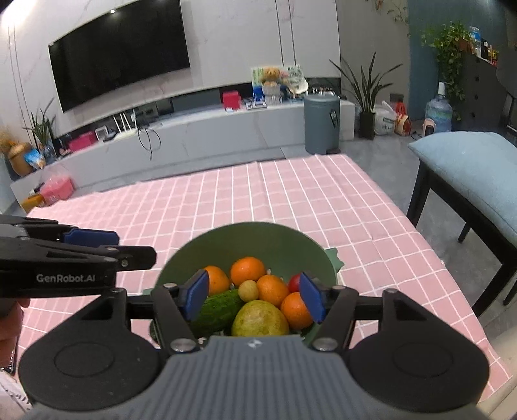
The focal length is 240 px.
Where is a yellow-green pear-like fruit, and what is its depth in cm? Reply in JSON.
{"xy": [260, 320], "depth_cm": 21.9}
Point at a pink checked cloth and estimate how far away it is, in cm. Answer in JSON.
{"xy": [291, 194], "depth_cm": 49.7}
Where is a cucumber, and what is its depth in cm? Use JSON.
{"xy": [216, 310], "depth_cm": 23.3}
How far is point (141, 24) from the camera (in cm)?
118.1
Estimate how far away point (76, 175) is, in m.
1.668
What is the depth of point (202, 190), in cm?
55.4
